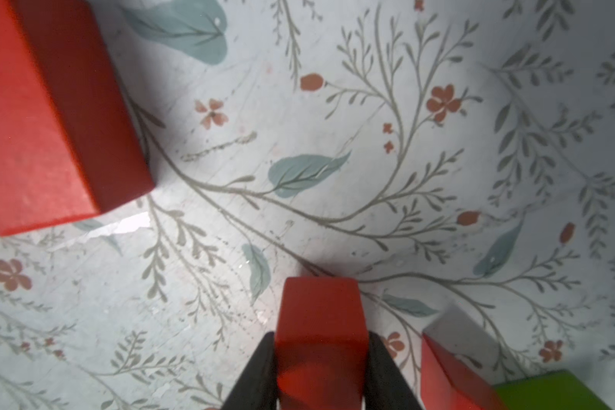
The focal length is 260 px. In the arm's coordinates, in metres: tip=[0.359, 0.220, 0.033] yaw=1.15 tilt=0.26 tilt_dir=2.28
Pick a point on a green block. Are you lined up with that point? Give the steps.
Green block: pixel (556, 402)
Where the gripper would land: (324, 348)
Error right in the picture ≈ 0.117 m
Error up in the picture ≈ -0.048 m
Picture right, in the arm's axes = (cos(yaw), sin(yaw)) = (cos(1.15), sin(1.15)) = (0.408, 0.913)
Picture up, in the arm's axes = (-sin(yaw), cos(yaw)) = (-0.913, 0.408)
Move = error right × picture right + error up × picture up = 0.117 × (0.408, 0.913) + (-0.048) × (-0.913, 0.408) = (0.092, 0.087) m
Target = tip + move = (0.359, 0.220) + (0.092, 0.087) = (0.451, 0.307) m
Distance to move = √(0.092² + 0.087²) = 0.127 m
Lined up (within 0.02 m)? 0.127 ≥ 0.02, so no
